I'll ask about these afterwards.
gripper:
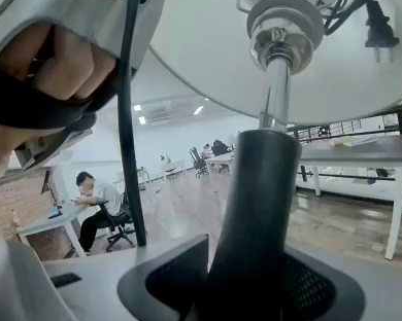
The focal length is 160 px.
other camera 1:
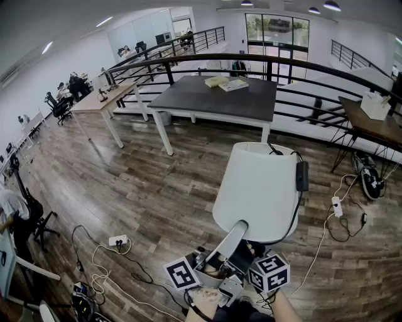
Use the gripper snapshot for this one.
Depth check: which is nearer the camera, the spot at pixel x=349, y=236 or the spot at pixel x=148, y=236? the spot at pixel x=349, y=236
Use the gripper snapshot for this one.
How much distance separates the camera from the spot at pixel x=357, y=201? about 1126 mm
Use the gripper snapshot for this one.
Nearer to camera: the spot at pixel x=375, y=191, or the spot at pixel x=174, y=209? the spot at pixel x=375, y=191
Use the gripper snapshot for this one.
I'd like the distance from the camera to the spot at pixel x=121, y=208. about 2073 mm
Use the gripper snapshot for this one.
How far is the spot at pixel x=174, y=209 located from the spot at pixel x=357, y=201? about 3038 mm
